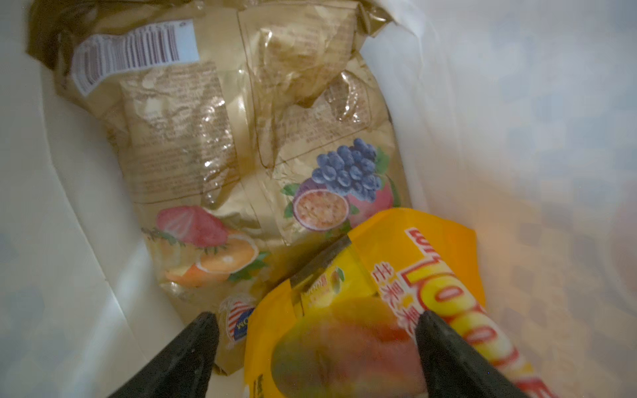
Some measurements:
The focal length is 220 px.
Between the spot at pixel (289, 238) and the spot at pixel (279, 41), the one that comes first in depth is the spot at pixel (279, 41).
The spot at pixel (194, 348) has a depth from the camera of 0.08 metres.
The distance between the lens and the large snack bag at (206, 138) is 0.11 metres.
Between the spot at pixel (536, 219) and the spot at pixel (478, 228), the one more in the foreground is the spot at pixel (536, 219).
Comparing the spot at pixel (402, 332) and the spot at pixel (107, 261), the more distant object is the spot at pixel (107, 261).
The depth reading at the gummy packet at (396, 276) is 0.11 metres.
